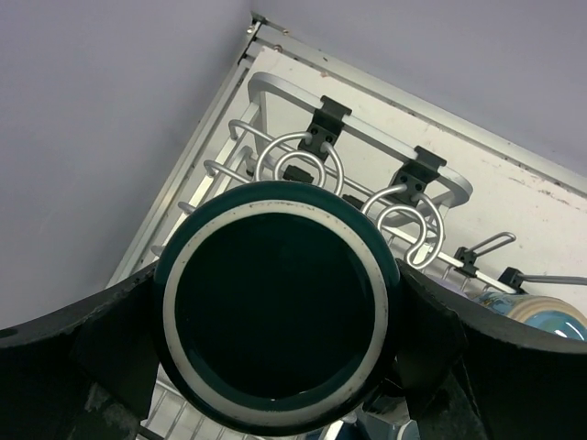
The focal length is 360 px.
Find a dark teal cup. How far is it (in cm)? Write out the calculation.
Location: (278, 307)
Endpoints: (154, 308), (398, 308)
Size in pixels = 398 − 154 = 244 px
Physical size ≈ 7.6 cm
Depth = focal length × physical size / size in pixels = 360 × 7.6 / 244 = 11.2 cm
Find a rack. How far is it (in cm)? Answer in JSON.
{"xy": [367, 128], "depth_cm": 20.3}
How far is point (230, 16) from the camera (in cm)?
44.3
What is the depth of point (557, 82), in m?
0.366
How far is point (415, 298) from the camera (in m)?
0.103
